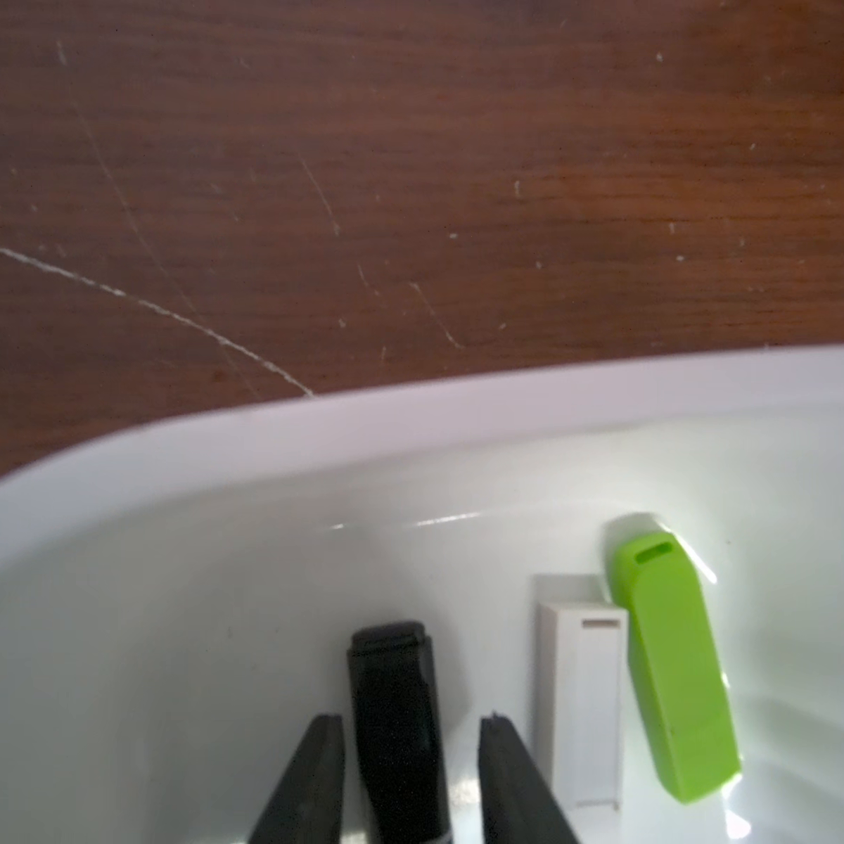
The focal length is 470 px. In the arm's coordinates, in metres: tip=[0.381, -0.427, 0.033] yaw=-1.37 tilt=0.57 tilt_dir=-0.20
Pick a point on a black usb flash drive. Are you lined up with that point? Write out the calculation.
Black usb flash drive: at (397, 702)
Spot straight below the gripper: (414, 719)
Error right in the picture ≈ -0.004 m
Error up in the picture ≈ 0.004 m
Picture right, in the arm's axes = (cos(yaw), sin(yaw)) = (cos(-1.37), sin(-1.37)) = (0.199, -0.980)
Picture up, in the arm's axes = (-sin(yaw), cos(yaw)) = (0.980, 0.199)
Move = error right × picture right + error up × picture up = -0.004 × (0.199, -0.980) + 0.004 × (0.980, 0.199) = (0.003, 0.005) m
Target = tip + move = (0.381, -0.427) + (0.003, 0.005) = (0.384, -0.422) m
Distance to move = √(0.003² + 0.005²) = 0.006 m
Lined up (within 0.02 m)? 0.006 < 0.02, so yes
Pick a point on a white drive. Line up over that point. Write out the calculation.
White drive: at (583, 702)
Spot straight below the gripper: (414, 719)
Error right in the picture ≈ 0.037 m
Error up in the picture ≈ 0.000 m
Picture right, in the arm's axes = (cos(yaw), sin(yaw)) = (cos(-1.37), sin(-1.37)) = (0.199, -0.980)
Picture up, in the arm's axes = (-sin(yaw), cos(yaw)) = (0.980, 0.199)
Move = error right × picture right + error up × picture up = 0.037 × (0.199, -0.980) + 0.000 × (0.980, 0.199) = (0.007, -0.036) m
Target = tip + move = (0.381, -0.427) + (0.007, -0.036) = (0.388, -0.463) m
Distance to move = √(0.007² + (-0.036)²) = 0.037 m
Lined up to begin with (within 0.02 m)? 0.037 ≥ 0.02, so no
